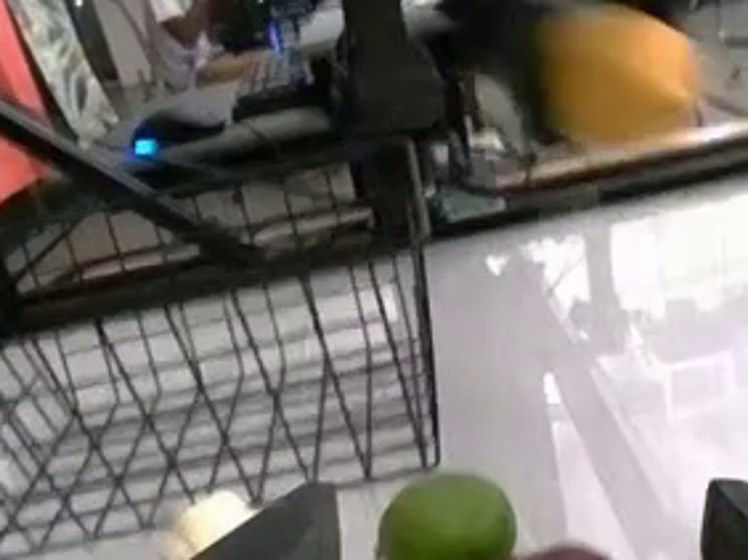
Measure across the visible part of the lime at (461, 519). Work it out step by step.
True size ≈ 5.5 cm
Edge pixels: (377, 554), (507, 501)
Size in pixels = √((507 - 377)² + (554 - 501)²) = 140 px
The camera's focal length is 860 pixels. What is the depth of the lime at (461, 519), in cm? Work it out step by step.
Distance = focal length × true size / size in pixels = 860 × 5.5 / 140 = 33.8 cm
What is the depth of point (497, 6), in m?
0.308
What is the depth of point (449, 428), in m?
0.457
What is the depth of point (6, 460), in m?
0.525
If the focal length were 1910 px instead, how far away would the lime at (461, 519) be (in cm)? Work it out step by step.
Distance = focal length × true size / size in pixels = 1910 × 5.5 / 140 = 75.0 cm
